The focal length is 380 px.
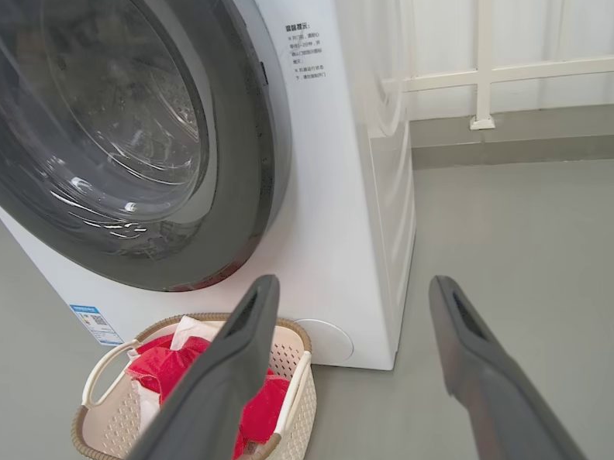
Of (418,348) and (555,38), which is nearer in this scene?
(418,348)

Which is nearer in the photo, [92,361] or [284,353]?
[284,353]

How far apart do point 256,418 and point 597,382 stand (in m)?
0.52

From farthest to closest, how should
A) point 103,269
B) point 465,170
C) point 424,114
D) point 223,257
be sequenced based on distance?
point 424,114 → point 465,170 → point 103,269 → point 223,257

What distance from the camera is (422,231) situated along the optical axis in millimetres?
985

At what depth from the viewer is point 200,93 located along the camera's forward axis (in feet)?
1.32

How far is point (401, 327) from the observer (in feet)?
2.35

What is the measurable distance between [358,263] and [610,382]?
1.449 feet

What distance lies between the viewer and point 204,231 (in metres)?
0.49

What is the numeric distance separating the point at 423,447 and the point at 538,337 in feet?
0.96

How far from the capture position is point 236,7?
0.35 meters

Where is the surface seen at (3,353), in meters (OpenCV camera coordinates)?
(-0.733, 0.300, 0.944)

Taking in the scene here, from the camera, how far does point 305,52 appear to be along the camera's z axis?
1.248ft

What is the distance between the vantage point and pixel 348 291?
21.13 inches

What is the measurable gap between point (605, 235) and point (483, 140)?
506 mm

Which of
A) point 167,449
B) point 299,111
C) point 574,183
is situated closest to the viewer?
point 167,449

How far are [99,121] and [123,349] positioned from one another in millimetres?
343

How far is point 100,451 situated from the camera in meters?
0.48

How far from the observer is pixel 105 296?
0.72 m

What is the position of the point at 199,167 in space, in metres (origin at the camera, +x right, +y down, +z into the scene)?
(-0.126, -0.072, 0.466)

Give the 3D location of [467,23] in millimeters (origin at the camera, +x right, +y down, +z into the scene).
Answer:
(514, -663, 1212)

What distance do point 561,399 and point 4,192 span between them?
879mm

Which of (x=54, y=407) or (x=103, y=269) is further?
(x=54, y=407)
